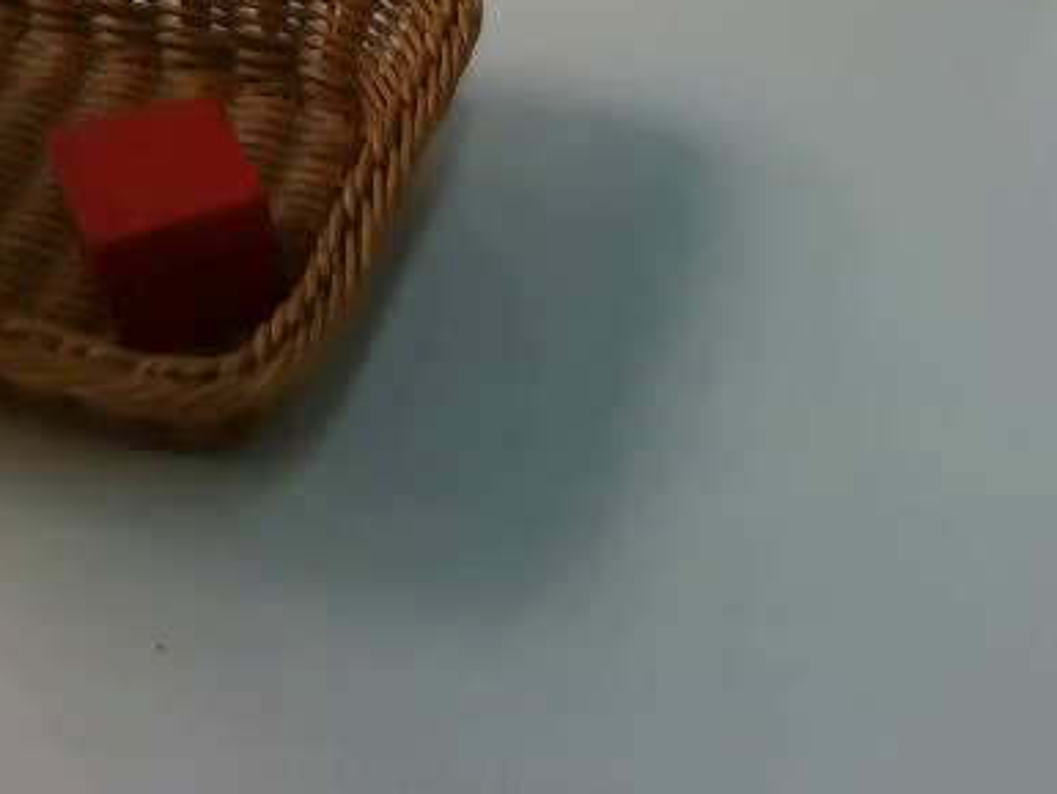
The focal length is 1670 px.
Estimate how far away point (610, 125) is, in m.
0.583
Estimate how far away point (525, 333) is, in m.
0.523
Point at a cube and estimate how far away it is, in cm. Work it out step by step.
Position in the image: (168, 201)
Endpoints: (86, 254), (264, 196)
Size in pixels = sqrt((264 - 86)**2 + (254 - 196)**2) = 187 px
True size ~ 5.2 cm
Distance = focal length * true size / size in pixels = 1670 * 5.2 / 187 = 46.4 cm
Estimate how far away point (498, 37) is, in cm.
61.3
